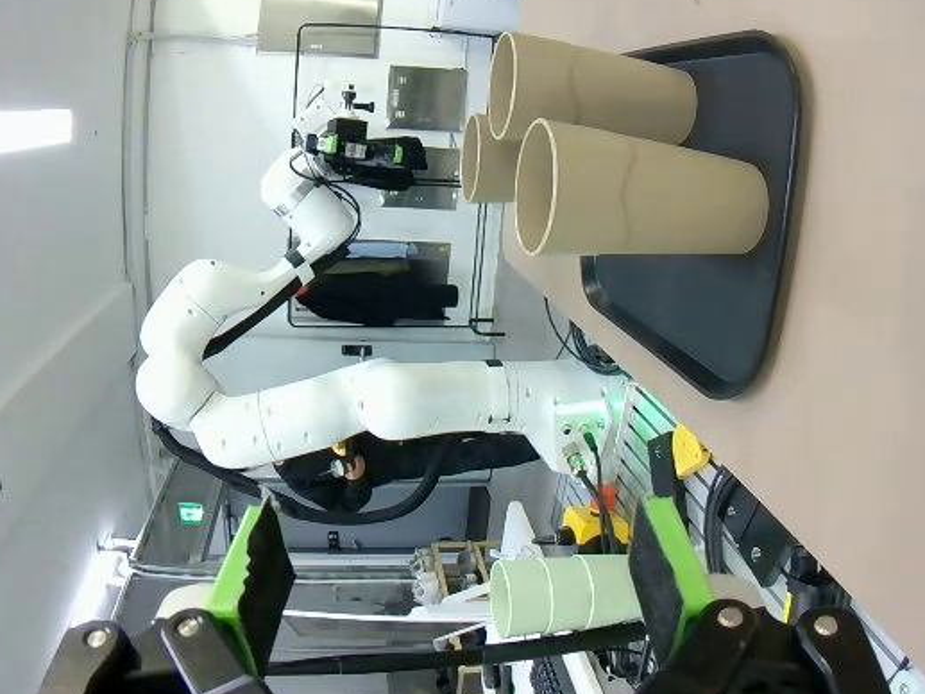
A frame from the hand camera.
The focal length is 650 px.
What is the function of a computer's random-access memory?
Random-access memory temporarily holds the data and instructions that a computer is actively using.
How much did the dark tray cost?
The photo cannot show its price.
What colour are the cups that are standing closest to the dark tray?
The cups closest to the dark tray are beige.
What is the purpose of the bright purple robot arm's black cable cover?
The robot arm is white, not purple.
Planning a pinch grasp on the cups located at <639, 210>: how wide is it (cm)? Reply in plain English.
It measures about 7.3cm.
